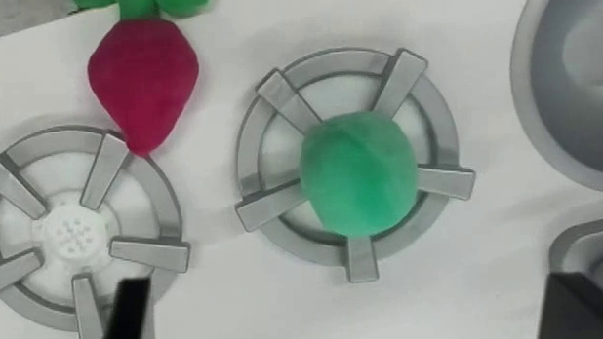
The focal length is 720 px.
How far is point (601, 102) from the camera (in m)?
0.433
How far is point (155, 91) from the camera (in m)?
0.381
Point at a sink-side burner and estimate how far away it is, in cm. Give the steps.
Pixel: (341, 82)
Opposite edges: (237, 210), (453, 122)
Size in the image = √((453 − 237)² + (210 − 122)²) = 233 px
Real size ≈ 13.5 cm
Depth = focal length × real size ÷ size in the image = 720 × 13.5 ÷ 233 = 41.7 cm
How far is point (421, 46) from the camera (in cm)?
41.4
